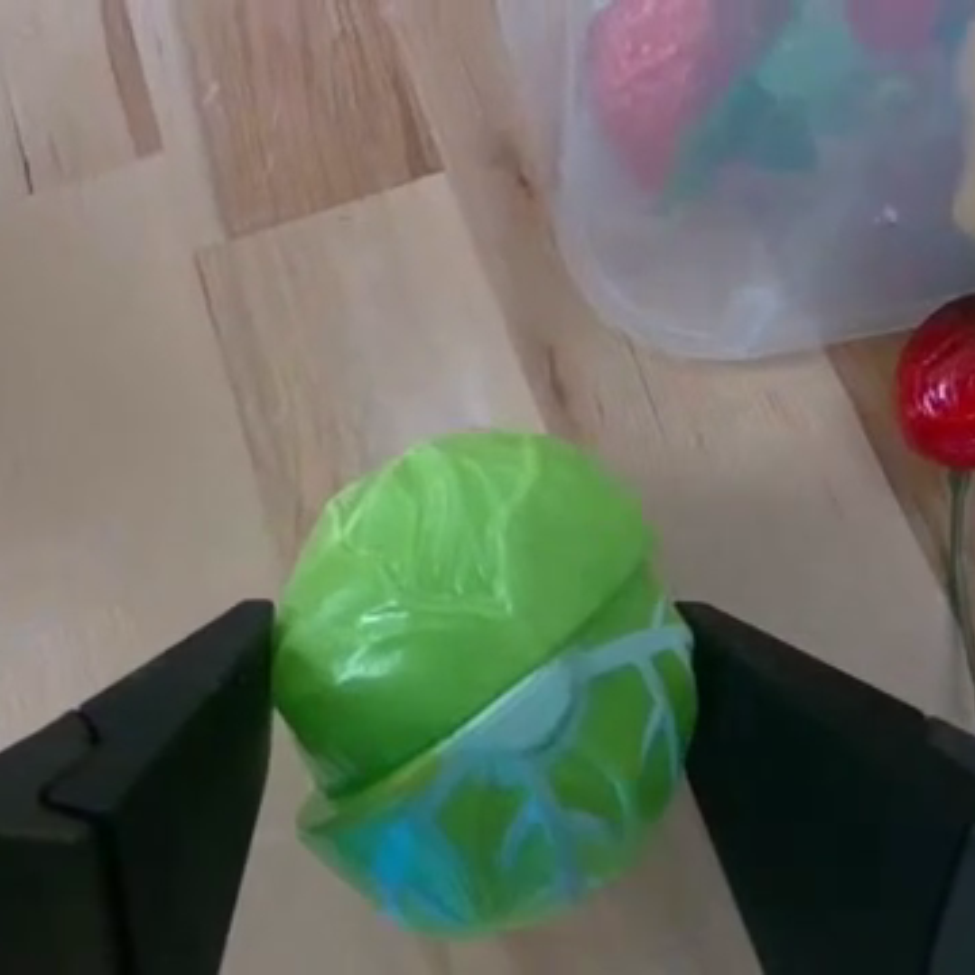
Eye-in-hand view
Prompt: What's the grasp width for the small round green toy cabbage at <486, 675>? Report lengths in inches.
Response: 1.7 inches.

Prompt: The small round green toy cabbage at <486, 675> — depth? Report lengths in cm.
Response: 8.4 centimetres.

